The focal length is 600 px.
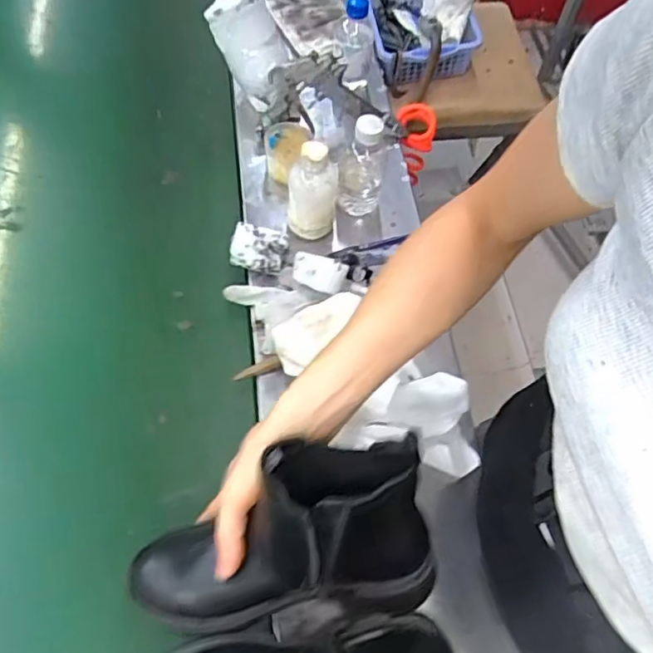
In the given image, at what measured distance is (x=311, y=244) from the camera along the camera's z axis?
77.5cm

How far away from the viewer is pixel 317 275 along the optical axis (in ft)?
2.197

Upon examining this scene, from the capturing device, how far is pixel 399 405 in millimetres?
639

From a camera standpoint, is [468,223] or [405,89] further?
[405,89]

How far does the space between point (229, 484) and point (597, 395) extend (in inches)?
10.47

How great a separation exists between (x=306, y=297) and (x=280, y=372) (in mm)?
90

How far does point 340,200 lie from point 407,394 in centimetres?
28.6

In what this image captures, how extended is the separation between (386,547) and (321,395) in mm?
124

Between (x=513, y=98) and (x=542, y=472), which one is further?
(x=513, y=98)

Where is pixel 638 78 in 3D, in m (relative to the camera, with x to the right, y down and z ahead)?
(0.134, -0.106, 0.258)

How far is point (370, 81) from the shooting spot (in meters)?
0.926

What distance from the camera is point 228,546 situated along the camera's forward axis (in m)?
0.435

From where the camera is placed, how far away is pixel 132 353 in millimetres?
714

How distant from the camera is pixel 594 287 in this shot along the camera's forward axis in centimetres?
30.0

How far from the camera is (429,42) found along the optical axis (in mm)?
968

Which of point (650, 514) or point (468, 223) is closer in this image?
point (650, 514)

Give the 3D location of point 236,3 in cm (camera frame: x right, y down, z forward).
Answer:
(-11.9, -42.5, 79.1)

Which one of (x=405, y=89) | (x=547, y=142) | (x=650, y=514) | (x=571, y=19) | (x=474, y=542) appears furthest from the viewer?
(x=571, y=19)

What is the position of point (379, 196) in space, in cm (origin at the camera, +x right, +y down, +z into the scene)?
(6.9, -17.1, 78.8)

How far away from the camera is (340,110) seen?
88.2 cm

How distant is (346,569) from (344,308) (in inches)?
10.83

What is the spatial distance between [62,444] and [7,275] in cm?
25.2

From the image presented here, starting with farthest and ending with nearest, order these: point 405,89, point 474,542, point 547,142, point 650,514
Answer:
point 405,89
point 474,542
point 547,142
point 650,514
